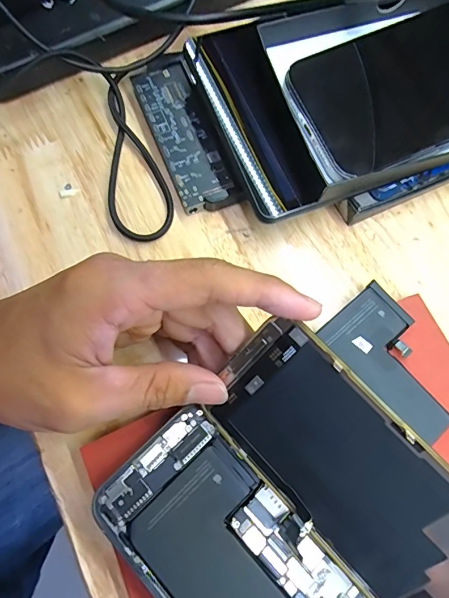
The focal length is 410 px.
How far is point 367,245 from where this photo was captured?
23.9 centimetres

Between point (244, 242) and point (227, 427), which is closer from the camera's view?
point (227, 427)

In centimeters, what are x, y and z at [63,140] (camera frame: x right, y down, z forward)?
(-10.0, -9.8, 25.4)

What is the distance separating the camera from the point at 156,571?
0.177 metres

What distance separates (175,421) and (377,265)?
0.142 m

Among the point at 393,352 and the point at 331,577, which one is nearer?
the point at 331,577

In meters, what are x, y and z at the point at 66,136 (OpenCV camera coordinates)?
(-0.099, -0.101, 0.255)

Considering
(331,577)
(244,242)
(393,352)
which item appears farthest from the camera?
(244,242)

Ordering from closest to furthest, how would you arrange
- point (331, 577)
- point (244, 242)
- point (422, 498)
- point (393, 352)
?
point (422, 498) → point (331, 577) → point (393, 352) → point (244, 242)

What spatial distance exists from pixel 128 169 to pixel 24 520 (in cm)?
29.6

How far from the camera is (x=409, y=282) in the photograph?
0.764ft

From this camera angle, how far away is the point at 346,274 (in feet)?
0.768

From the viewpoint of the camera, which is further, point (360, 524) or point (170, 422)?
point (170, 422)

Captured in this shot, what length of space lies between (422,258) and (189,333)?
145 millimetres

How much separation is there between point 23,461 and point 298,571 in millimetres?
231

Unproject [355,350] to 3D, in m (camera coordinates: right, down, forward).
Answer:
(0.067, 0.026, 0.208)

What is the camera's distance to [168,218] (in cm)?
23.6

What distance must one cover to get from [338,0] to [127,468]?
0.270 m

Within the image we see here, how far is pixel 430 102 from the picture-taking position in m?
0.272

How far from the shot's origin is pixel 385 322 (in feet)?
0.699

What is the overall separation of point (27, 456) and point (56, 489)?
0.451 ft

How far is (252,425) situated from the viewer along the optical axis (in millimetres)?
184

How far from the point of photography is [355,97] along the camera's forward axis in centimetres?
25.6
